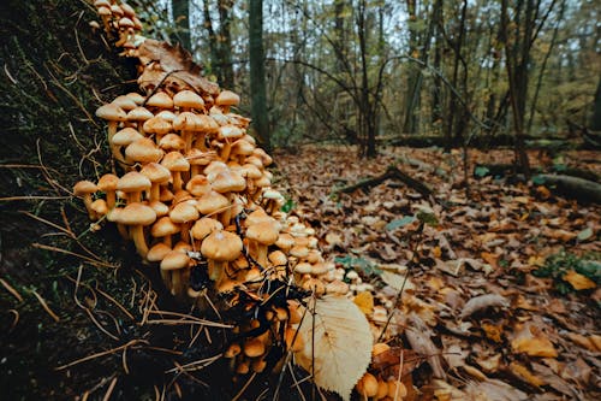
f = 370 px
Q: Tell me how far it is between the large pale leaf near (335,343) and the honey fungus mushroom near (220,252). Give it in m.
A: 0.154
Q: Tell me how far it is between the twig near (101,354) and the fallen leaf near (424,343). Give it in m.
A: 0.406
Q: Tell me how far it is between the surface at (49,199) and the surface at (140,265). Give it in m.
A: 0.105
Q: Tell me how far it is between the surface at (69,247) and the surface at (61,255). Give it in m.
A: 0.011
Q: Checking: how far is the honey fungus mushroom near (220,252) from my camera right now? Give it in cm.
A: 35.1
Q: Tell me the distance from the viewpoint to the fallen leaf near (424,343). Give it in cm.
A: 52.1
